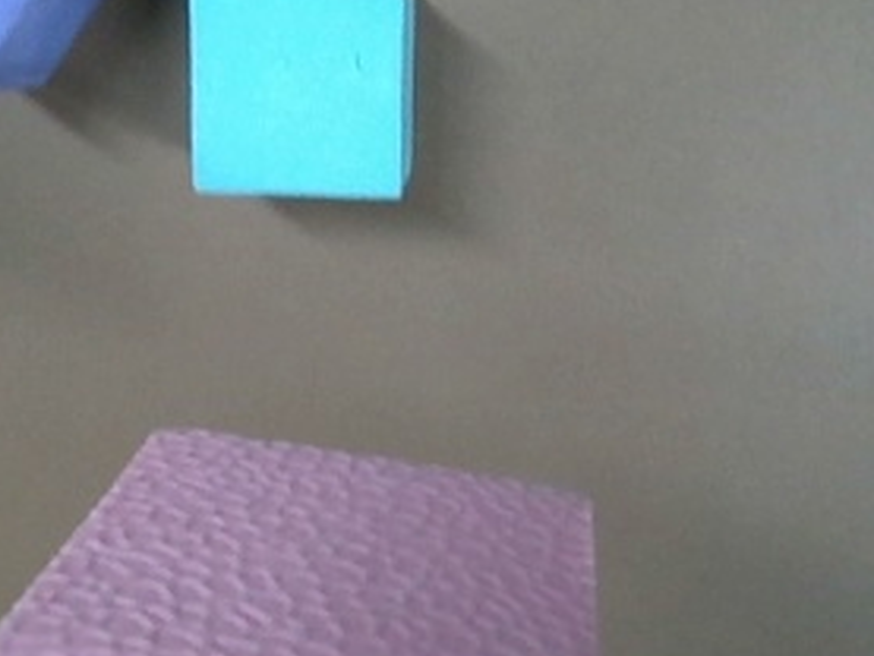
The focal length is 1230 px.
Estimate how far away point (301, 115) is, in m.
0.34
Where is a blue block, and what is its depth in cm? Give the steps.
Pixel: (301, 55)
Edge pixels: (194, 86), (411, 86)
Span in the image = 411 - 194 = 217 px
True span: about 6.0 cm
Distance = focal length * true span / span in the image = 1230 * 6.0 / 217 = 34.0 cm
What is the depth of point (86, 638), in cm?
11.5
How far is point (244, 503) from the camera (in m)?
0.14
